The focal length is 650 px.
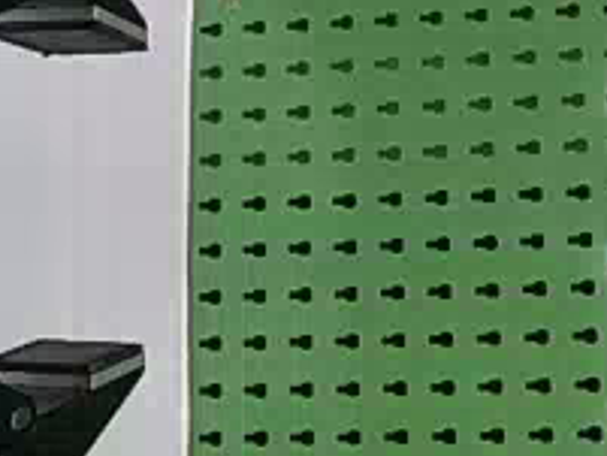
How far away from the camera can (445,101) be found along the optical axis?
684 mm

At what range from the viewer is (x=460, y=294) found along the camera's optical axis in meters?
0.669

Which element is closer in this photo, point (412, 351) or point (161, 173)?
point (412, 351)

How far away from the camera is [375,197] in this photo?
69.7 cm

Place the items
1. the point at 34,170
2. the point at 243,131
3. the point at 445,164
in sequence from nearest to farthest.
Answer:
the point at 34,170
the point at 445,164
the point at 243,131

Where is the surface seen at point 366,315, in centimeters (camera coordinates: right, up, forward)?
(7.0, -9.2, 69.3)

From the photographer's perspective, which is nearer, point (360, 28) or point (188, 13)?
point (360, 28)

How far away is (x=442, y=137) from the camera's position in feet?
2.241

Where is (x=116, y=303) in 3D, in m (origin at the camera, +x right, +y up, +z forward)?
(-0.180, -0.074, 0.693)

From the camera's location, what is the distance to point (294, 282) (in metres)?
0.713

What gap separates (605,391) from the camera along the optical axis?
0.629 m

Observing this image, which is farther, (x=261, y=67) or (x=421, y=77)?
(x=261, y=67)

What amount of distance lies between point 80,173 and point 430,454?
0.448 meters

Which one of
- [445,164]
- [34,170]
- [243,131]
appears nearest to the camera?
[34,170]

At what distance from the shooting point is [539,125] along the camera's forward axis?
0.658 metres

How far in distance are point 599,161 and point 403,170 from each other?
0.208m

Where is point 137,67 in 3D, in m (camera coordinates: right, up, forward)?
(-0.170, 0.170, 0.721)

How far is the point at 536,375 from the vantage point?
2.118 ft

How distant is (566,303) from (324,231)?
0.266 meters

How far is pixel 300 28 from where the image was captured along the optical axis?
0.739 metres

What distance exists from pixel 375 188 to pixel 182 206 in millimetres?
214

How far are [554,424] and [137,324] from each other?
43.7 cm

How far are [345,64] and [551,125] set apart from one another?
23.5cm
